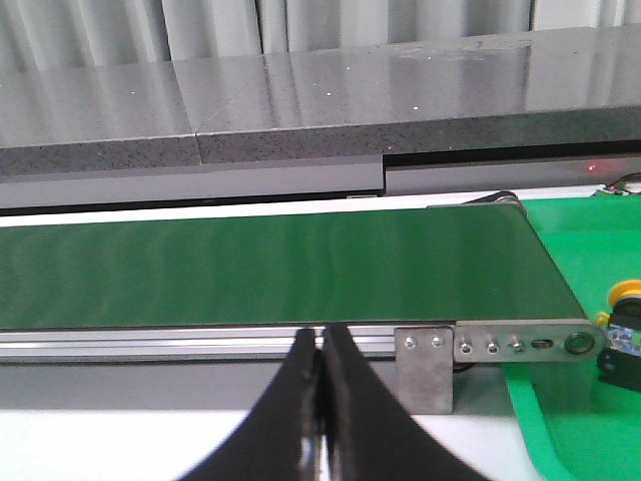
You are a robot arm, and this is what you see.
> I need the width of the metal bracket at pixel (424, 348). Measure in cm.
It measures about 3.3 cm.
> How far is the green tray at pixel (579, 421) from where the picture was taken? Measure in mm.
301 mm.
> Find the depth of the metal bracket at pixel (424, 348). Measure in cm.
It's about 29.4 cm away.
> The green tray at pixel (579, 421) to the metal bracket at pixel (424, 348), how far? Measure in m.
Roughly 0.106 m.
